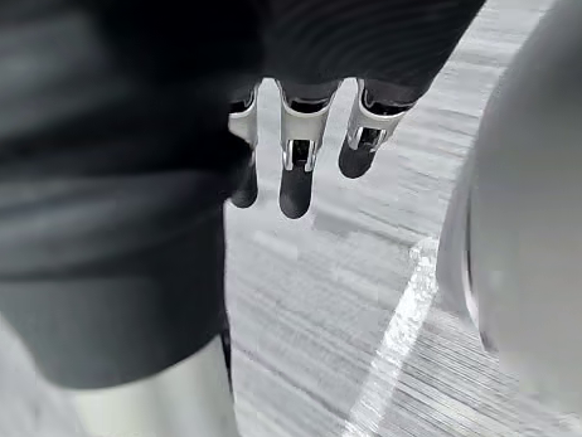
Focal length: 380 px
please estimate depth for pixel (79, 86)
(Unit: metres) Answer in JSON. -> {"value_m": 0.041}
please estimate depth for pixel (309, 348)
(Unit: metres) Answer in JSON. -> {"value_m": 0.574}
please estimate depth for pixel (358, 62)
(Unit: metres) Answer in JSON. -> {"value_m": 0.077}
